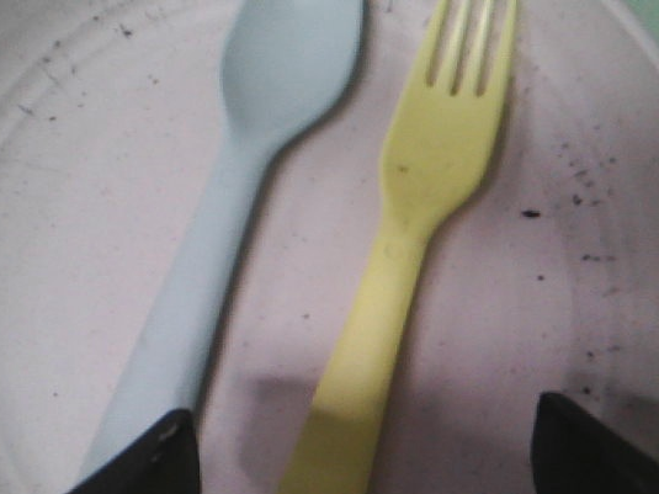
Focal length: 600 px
- A tight bounding box around the yellow fork at (435, 157) must grow to also include the pale blue spoon at (291, 52). Which side edge has to be pushed outward, the right or left one?
- Left.
- After swapping the pale blue spoon at (291, 52) with the yellow fork at (435, 157), is the pale blue spoon at (291, 52) on the left or right side of the yellow fork at (435, 157), as seen by the camera?
- Right.
